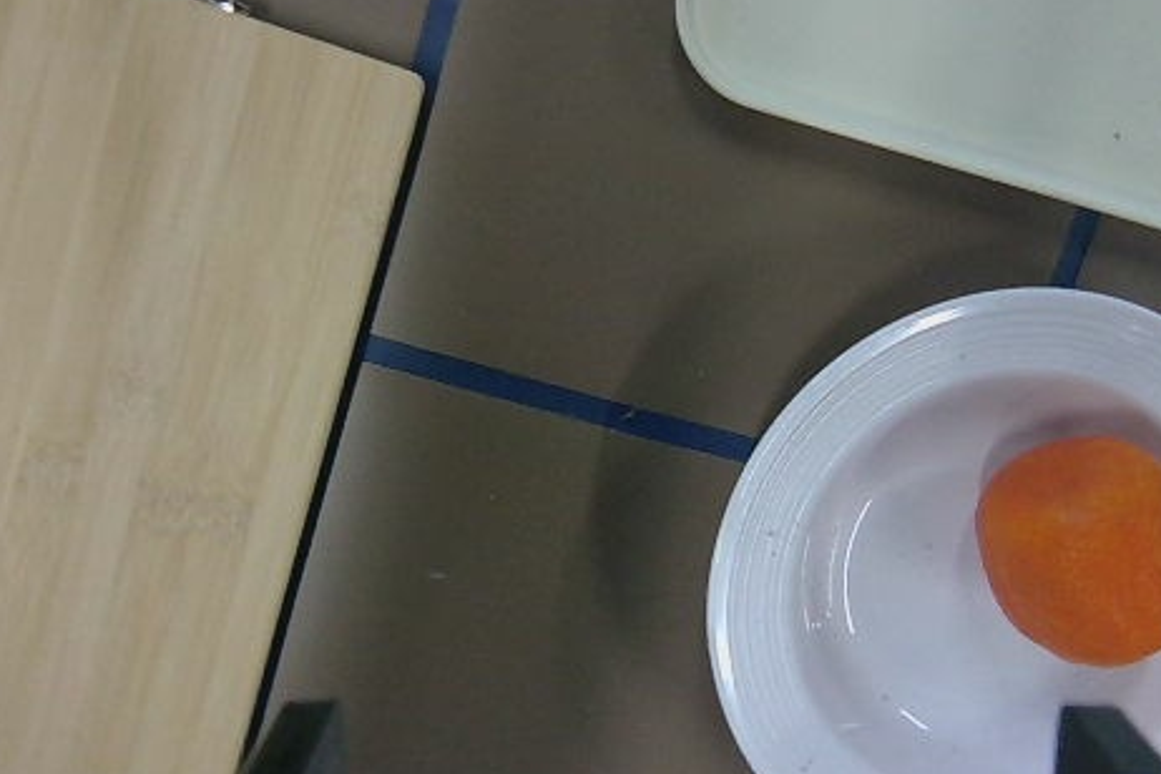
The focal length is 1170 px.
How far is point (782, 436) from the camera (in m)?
0.391
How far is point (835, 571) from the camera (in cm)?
42.3
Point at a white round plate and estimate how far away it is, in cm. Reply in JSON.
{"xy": [888, 704], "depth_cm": 43.7}
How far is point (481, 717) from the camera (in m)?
0.430
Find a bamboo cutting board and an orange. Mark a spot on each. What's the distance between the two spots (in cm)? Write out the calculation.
Bamboo cutting board: at (91, 209), depth: about 38.1 cm
Orange: at (1089, 528), depth: about 38.4 cm
Offset across the image: about 34.4 cm
Depth offset = 38.4 - 38.1 = 0.3 cm
Straight-line distance = sqrt(offset across the image^2 + depth offset^2) = sqrt(34.4^2 + 0.3^2) = 34.4 cm
